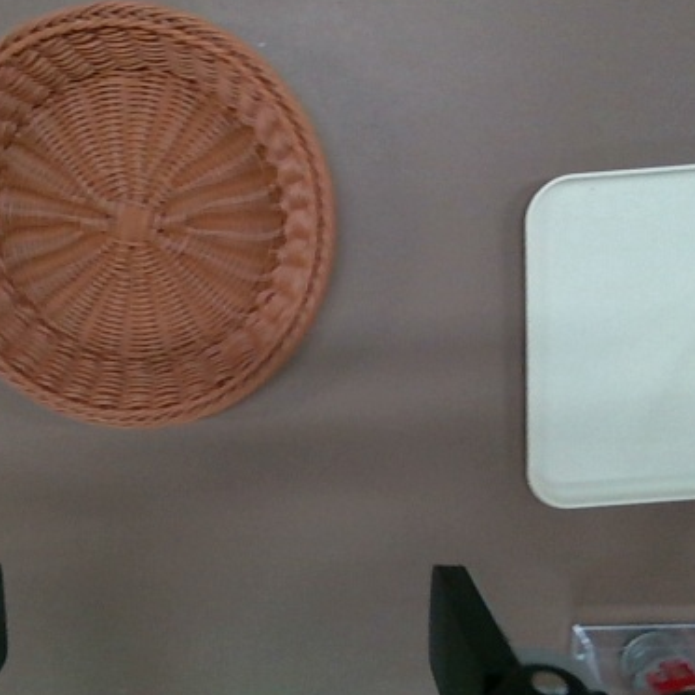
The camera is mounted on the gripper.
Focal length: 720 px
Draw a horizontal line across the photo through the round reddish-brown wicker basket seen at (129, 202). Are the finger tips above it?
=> No.
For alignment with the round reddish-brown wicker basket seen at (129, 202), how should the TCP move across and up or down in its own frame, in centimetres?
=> 9.5 centimetres left, then 9.3 centimetres up.
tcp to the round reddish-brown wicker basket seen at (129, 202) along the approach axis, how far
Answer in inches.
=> 15.4 inches.
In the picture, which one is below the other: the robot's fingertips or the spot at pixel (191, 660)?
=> The spot at pixel (191, 660).
